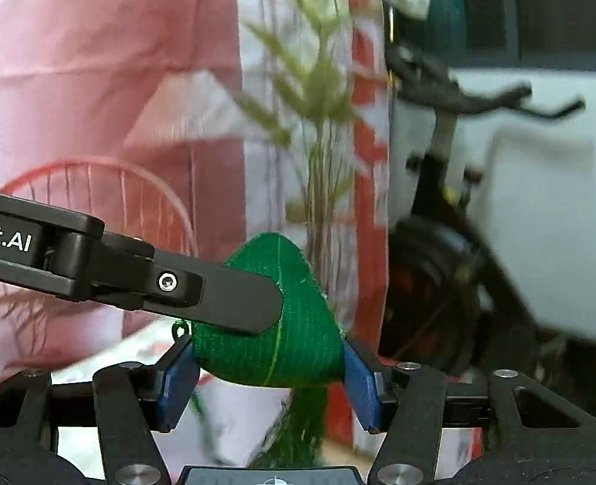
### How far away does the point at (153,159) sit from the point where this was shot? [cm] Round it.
70 cm

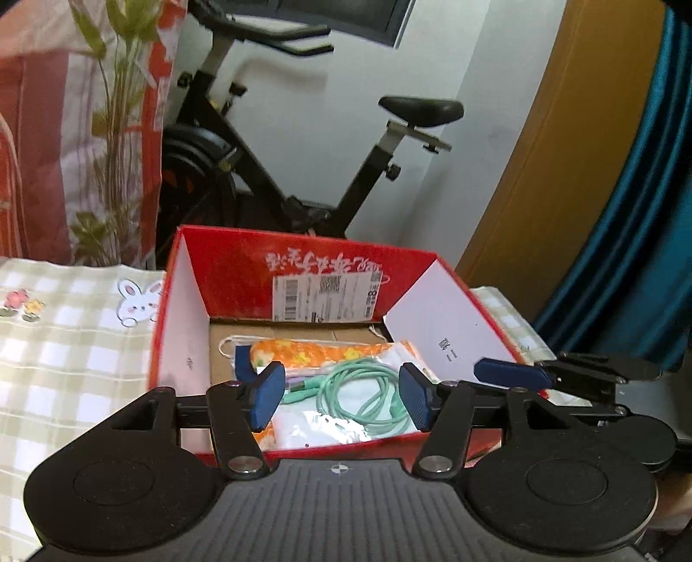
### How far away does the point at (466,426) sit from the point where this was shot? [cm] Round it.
8 cm

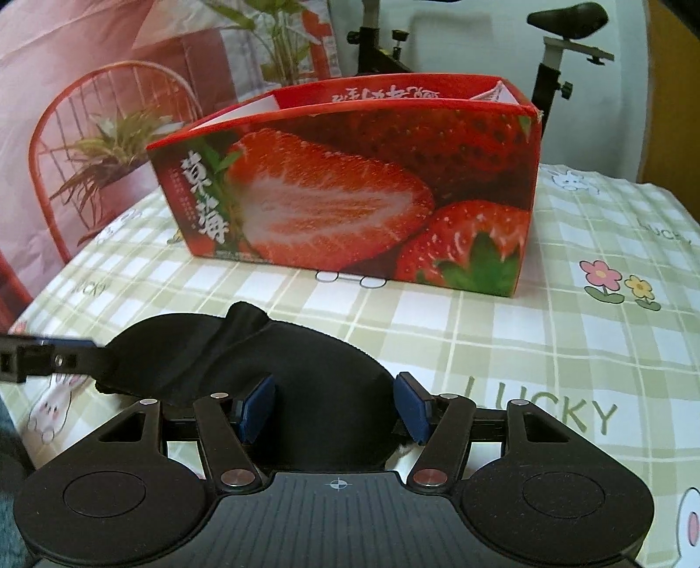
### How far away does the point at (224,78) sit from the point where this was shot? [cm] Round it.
61 cm

